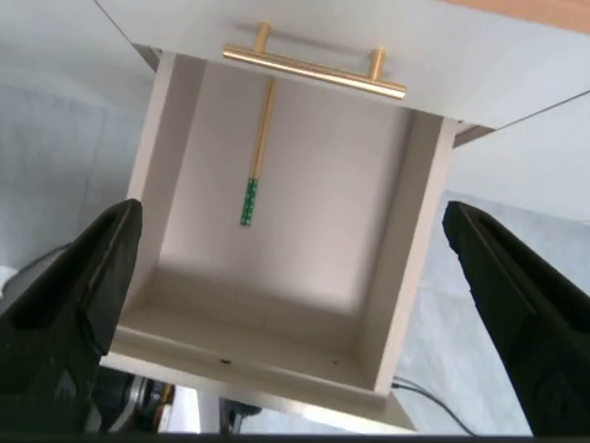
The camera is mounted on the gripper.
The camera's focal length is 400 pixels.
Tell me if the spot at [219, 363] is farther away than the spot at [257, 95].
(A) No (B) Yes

A

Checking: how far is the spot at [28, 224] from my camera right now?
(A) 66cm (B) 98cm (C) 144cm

B

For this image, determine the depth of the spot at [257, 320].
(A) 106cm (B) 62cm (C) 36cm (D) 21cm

B

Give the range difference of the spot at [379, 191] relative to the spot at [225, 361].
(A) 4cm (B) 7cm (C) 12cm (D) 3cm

C

